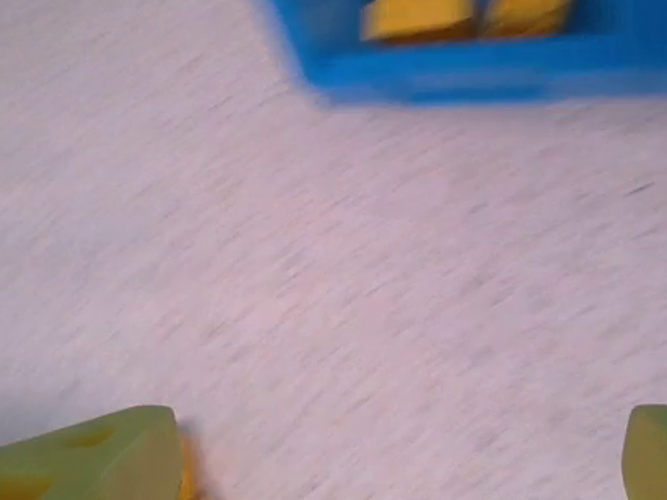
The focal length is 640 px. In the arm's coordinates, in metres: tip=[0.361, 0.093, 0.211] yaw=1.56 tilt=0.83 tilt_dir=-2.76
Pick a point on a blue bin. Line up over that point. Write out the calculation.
Blue bin: at (552, 72)
Where the gripper would land: (580, 403)
Gap right in the picture ~ 0.008 m, ignoring height (the point only appears left of the landing spot because of the viewpoint)
Gap up in the picture ~ 0.127 m
Picture right, in the arm's axes = (cos(yaw), sin(yaw)) = (cos(1.56), sin(1.56)) = (0.011, 1.000)
Picture up, in the arm's axes = (-sin(yaw), cos(yaw)) = (-1.000, 0.011)
Move = gap right * picture right + gap up * picture up = 0.008 * (0.011, 1.000) + 0.127 * (-1.000, 0.011) = (-0.127, 0.009) m
Target = tip + move = (0.361, 0.093) + (-0.127, 0.009) = (0.234, 0.102) m
Distance to move = sqrt((-0.127)**2 + 0.009**2) = 0.127 m
Lined up already (within 0.02 m)? 0.127 >= 0.02, so no
